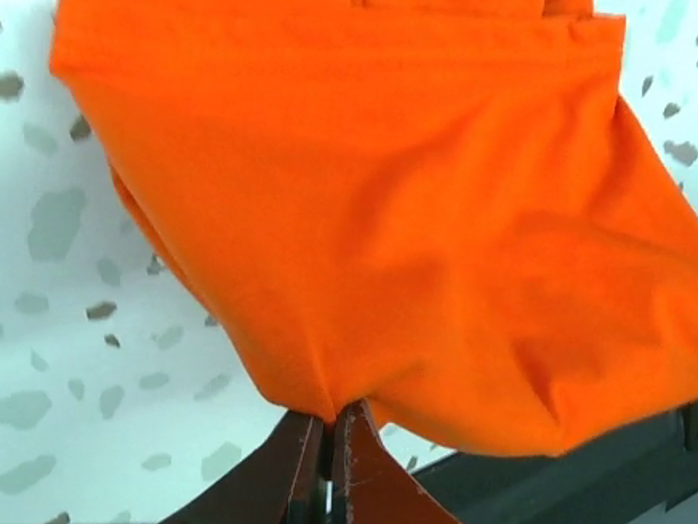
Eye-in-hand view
> Quick check: how far is pixel (x=689, y=26) from pixel (x=485, y=111), in millimetres?
153
> What's the depth of pixel (x=378, y=0) in this frame, in millimetres?
239
> Which has the lower depth value, pixel (x=39, y=499) or pixel (x=689, y=26)?
pixel (x=39, y=499)
> Report the depth value at pixel (x=693, y=106). (in millimetres)
342
> Calculate the distance from pixel (x=578, y=297) to pixel (x=39, y=499). (in millimetres)
219
